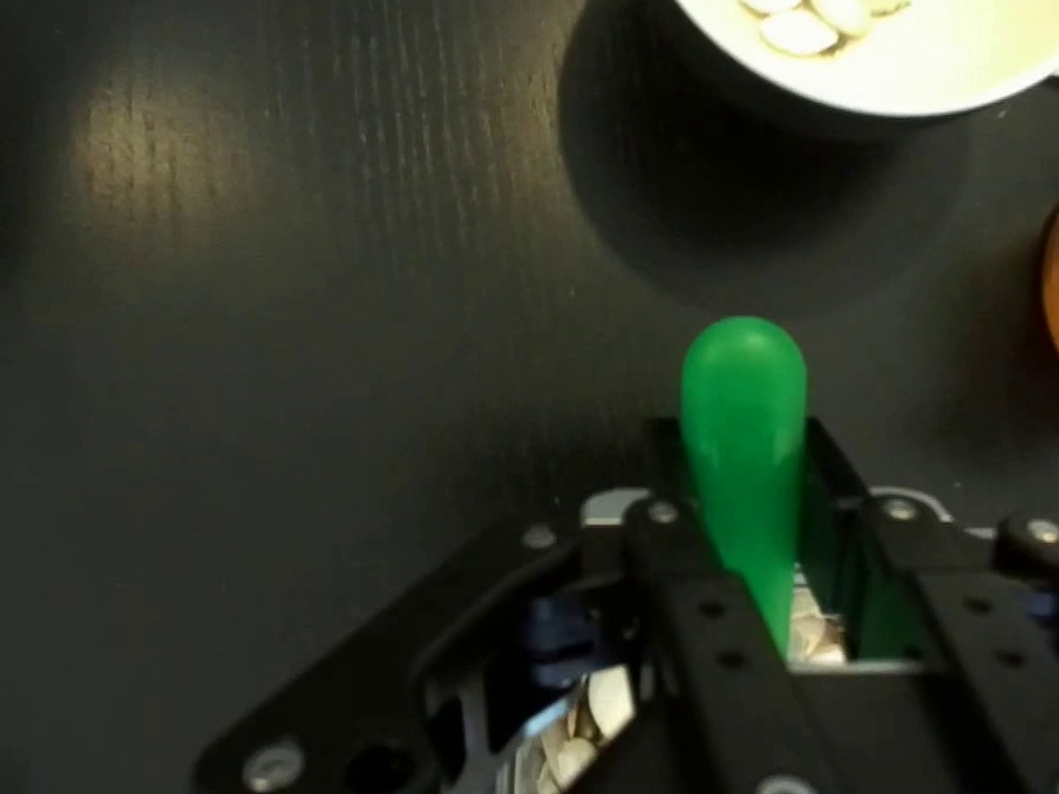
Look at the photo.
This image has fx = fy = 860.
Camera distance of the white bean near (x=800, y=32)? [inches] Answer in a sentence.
It's roughly 9.1 inches from the lens.
